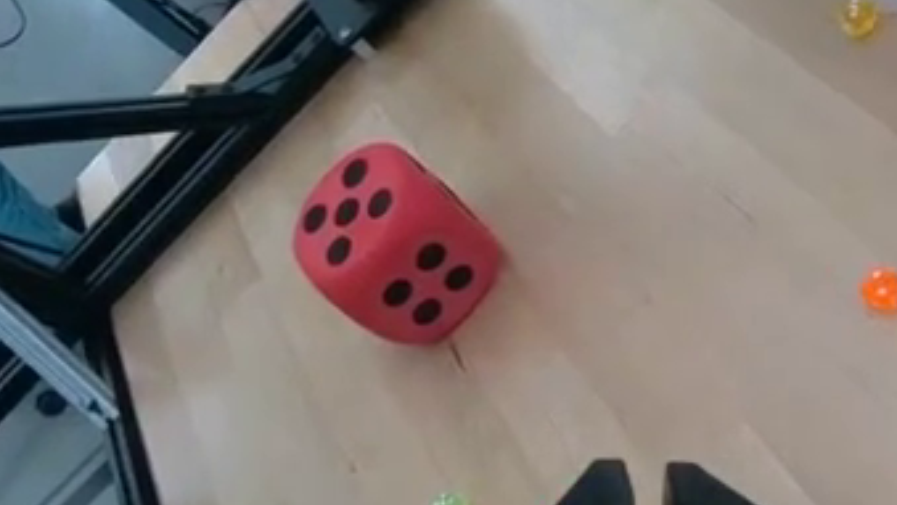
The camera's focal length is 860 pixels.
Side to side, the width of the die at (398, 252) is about 0.106 m.
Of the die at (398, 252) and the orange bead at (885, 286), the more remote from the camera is the die.
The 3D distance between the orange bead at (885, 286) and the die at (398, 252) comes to 0.232 m.
